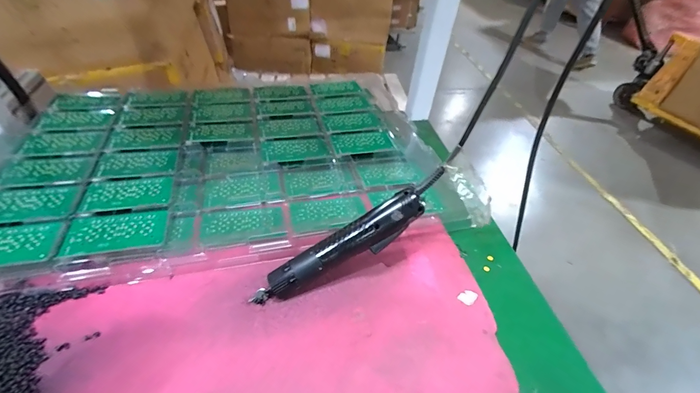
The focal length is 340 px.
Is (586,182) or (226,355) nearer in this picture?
(226,355)

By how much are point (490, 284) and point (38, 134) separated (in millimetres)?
709

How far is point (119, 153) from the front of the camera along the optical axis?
52.3 cm

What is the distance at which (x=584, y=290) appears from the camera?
131.9 cm

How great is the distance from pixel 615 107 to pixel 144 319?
286.6 cm

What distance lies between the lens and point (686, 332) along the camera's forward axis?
1185 mm

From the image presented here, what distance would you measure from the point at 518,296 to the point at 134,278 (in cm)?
46.2

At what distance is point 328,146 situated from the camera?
57.3 cm

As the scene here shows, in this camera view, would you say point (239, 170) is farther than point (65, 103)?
No

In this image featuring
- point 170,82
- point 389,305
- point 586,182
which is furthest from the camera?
point 586,182

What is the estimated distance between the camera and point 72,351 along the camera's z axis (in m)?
0.340

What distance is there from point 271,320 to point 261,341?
1.02 inches

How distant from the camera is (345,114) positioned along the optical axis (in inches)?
25.87

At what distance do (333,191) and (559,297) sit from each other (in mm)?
1209

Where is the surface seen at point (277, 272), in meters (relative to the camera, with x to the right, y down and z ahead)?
(-0.083, 0.087, 0.394)

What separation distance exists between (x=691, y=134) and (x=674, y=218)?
0.698 meters

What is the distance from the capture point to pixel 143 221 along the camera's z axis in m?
0.434

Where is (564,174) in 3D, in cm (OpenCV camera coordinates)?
(124.9, -12.6, 200.3)

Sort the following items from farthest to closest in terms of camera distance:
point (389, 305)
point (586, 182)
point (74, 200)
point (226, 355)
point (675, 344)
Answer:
point (586, 182) → point (675, 344) → point (74, 200) → point (389, 305) → point (226, 355)

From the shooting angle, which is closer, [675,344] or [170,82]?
[170,82]

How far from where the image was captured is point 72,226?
0.415 meters

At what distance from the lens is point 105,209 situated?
0.444m

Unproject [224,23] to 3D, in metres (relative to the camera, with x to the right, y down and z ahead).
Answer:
(-0.699, -0.969, 1.918)
